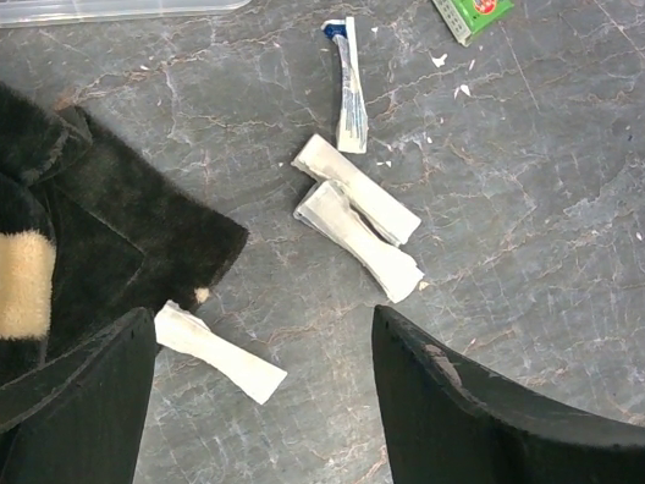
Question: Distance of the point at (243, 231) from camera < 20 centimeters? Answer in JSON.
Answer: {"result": false}

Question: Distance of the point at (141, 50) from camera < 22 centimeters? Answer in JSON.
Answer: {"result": false}

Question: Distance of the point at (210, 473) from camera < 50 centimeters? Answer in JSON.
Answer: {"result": true}

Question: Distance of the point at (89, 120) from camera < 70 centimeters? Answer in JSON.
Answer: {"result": true}

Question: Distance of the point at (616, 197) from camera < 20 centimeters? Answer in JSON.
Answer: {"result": false}

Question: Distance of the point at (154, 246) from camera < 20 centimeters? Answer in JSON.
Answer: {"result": false}

